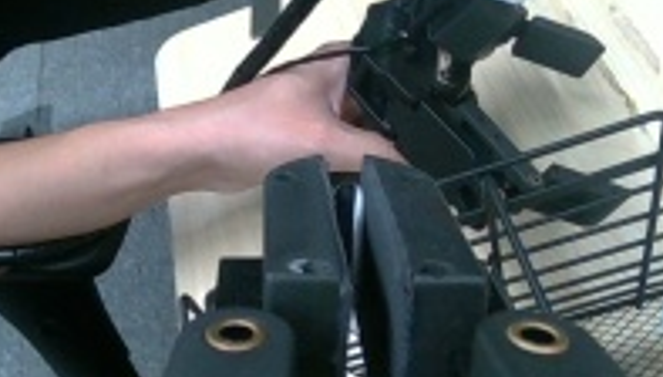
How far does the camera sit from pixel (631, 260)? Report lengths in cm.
Roughly 35 cm.

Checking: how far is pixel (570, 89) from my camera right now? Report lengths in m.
Roughly 0.42 m.

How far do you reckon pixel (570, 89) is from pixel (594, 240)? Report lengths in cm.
It comes to 10 cm.

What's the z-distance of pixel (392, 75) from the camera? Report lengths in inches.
12 in from the camera.

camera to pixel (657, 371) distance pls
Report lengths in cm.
Approximately 32 cm.

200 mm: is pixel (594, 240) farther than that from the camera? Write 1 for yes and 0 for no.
1

